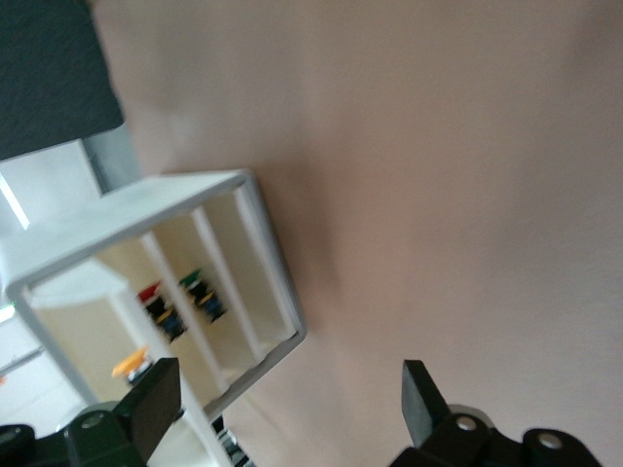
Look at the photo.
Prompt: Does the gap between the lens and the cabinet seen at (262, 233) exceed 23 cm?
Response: Yes

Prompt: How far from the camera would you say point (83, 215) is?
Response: About 51.9 cm

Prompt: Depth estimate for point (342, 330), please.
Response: About 52.3 cm

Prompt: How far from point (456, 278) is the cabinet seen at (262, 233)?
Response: About 27.5 cm

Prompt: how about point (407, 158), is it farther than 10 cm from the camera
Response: Yes

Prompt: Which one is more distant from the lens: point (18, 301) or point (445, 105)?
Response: Point (18, 301)

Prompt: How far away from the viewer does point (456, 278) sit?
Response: About 34.1 cm

